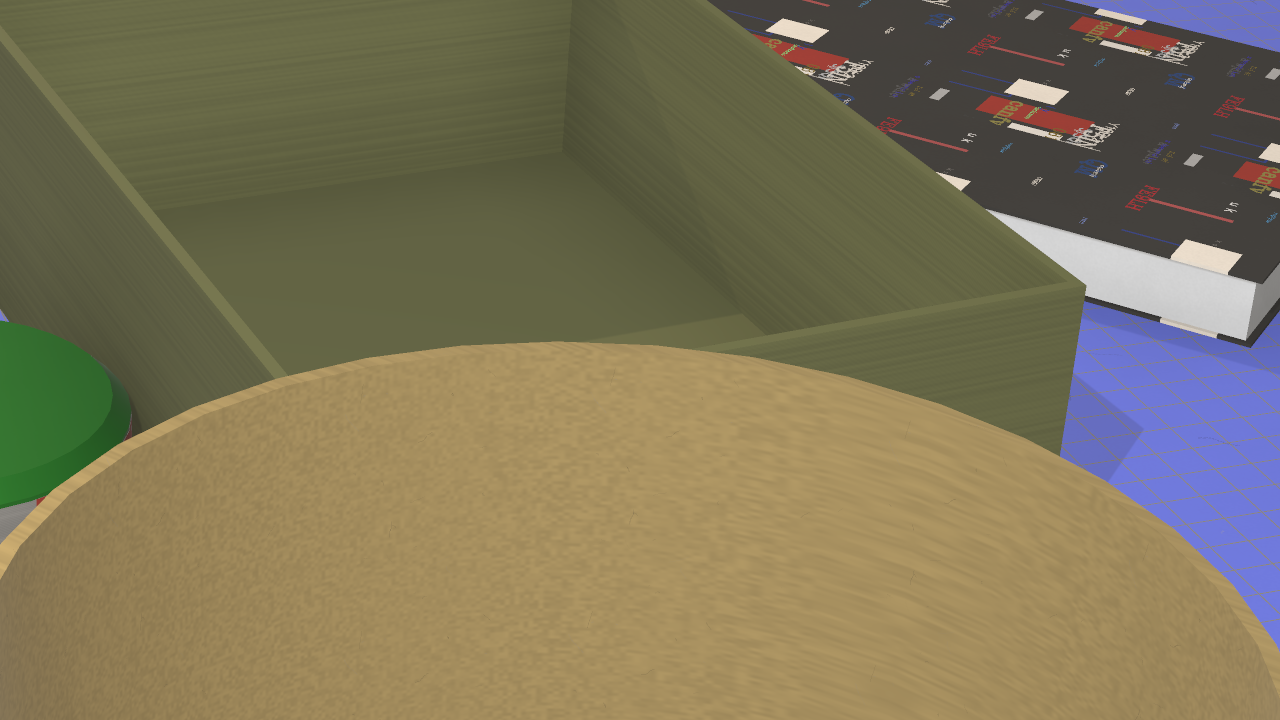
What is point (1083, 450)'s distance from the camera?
2.500 feet

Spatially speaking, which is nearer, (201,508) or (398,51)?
(201,508)

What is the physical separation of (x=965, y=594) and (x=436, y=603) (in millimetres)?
96

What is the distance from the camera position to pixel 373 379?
0.534m

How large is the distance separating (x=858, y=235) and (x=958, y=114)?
15.6 cm

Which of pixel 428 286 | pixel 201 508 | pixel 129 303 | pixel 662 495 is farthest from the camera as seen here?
pixel 428 286

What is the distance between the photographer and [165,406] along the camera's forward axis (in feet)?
2.209

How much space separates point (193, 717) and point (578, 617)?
7.5 centimetres

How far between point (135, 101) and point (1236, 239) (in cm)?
29.8

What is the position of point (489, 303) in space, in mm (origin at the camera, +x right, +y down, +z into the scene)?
(-39, -15, 802)

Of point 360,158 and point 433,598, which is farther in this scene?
point 360,158

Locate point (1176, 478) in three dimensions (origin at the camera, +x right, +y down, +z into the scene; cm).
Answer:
(13.1, 2.9, 75.3)

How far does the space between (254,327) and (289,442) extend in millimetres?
256

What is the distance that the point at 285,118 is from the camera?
84.3 centimetres

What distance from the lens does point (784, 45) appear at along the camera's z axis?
0.930 m

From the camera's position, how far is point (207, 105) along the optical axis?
0.830m

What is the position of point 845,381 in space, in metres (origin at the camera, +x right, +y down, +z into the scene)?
(0.036, 0.004, 0.540)

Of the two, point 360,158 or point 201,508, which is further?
point 360,158

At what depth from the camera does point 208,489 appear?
0.520 metres

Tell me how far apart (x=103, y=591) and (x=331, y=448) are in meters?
0.051

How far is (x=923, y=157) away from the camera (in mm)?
864

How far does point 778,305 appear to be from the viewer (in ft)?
2.590

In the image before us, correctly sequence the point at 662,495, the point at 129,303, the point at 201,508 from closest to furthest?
1. the point at 201,508
2. the point at 662,495
3. the point at 129,303
